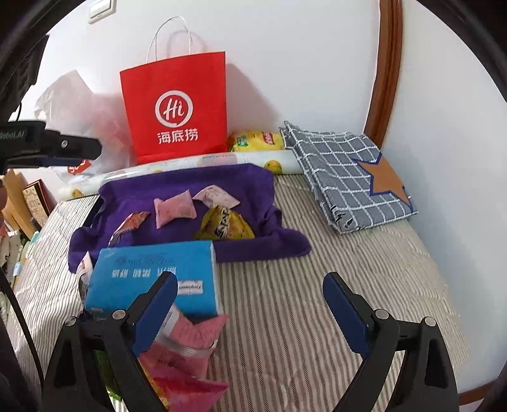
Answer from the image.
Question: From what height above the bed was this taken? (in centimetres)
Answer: It's 22.4 cm up.

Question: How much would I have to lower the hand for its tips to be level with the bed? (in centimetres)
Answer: I'd estimate 10.8 cm.

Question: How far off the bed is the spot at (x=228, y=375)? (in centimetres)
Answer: Its height is 0.0 cm.

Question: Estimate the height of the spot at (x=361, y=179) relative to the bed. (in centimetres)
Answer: It's 3.6 cm up.

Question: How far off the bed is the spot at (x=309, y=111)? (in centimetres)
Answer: It's 12.4 cm up.

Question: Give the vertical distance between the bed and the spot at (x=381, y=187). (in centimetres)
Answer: Its height is 3.4 cm.

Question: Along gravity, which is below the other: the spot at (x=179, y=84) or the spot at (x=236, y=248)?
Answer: The spot at (x=236, y=248) is lower.

